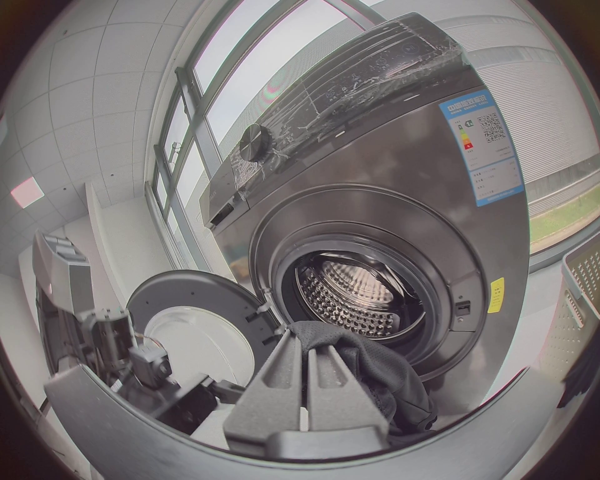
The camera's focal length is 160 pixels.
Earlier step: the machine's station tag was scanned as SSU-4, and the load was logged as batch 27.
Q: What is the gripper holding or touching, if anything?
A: A piece of dark cloth
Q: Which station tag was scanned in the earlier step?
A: SSU-4
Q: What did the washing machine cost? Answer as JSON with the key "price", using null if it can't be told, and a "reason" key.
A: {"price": null, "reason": "The photo doesn't show what the machine cost, so I can't tell."}
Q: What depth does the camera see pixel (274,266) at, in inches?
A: 12.8 in.
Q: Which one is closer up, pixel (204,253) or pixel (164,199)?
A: Pixel (204,253).
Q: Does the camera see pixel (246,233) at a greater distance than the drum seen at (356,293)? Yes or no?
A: No.
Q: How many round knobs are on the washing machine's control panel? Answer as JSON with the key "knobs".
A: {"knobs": 1}
